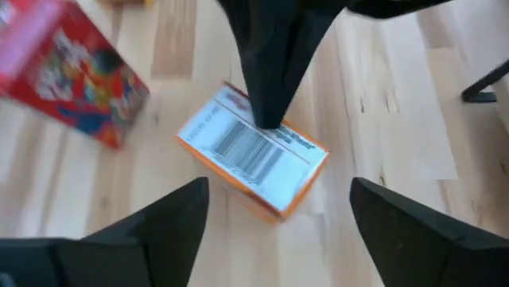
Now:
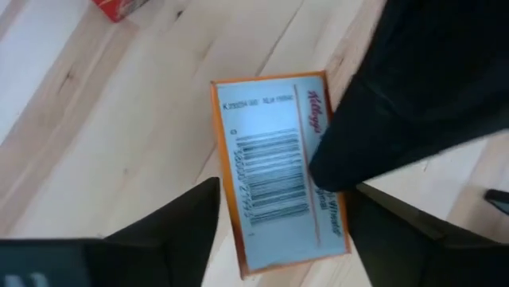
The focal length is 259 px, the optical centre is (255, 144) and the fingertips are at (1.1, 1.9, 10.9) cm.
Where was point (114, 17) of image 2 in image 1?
[117, 146]
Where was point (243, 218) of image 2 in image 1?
[249, 185]
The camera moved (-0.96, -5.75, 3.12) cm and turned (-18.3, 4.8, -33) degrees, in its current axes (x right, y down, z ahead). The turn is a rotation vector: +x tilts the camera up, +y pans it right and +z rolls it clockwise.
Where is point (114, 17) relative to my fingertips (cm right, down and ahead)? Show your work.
Match in image 1: (117, 146)
Lens distortion: small
Corrected for the turn = (117, 146) rotated by (18.3, -4.8, 33) degrees = (123, -34)
Disparity in y = -34 - 17 = -51 px
Pixels from centre = -34 - 144 = -178 px
Depth = (focal length * move down - pixels from centre * move ahead) / disparity = (259 * (-5.75) - (-178) * 3.12) / (-51) = (-1489.25 - (-555.36)) / (-51) = -933.89 / (-51) = 18.3 cm
Right of the camera ~ -10.1 cm
Down from the camera ~ -9.1 cm
From the fingertips = (right, down, depth) - fingertips = (-10.1, -9.1, 18.3) - (1.1, 1.9, 10.9) = (-11.2, -11.0, 7.4) cm
Is that point where the fingertips would close? no
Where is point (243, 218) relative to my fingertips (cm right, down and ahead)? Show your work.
Match in image 1: (249, 185)
Lens distortion: small
Corrected for the turn = (249, 185) rotated by (18.3, -4.8, 33) degrees = (230, 90)
Disparity in y = 90 - 218 = -128 px
Pixels from centre = 90 - 144 = -54 px
Depth = (focal length * move down - pixels from centre * move ahead) / disparity = (259 * (-5.75) - (-54) * 3.12) / (-128) = (-1489.25 - (-168.48)) / (-128) = -1320.77 / (-128) = 10.3 cm
Right of the camera = (x - centre x) * depth / focal length = (243 - 255) * 10.3 / 259 = -0.5 cm
Down from the camera = (y - centre y) * depth / focal length = (218 - 144) * 10.3 / 259 = 2.9 cm
From the fingertips = (right, down, depth) - fingertips = (-0.5, 2.9, 10.3) - (1.1, 1.9, 10.9) = (-1.6, 1.0, -0.6) cm
Is that point where the fingertips would close? yes
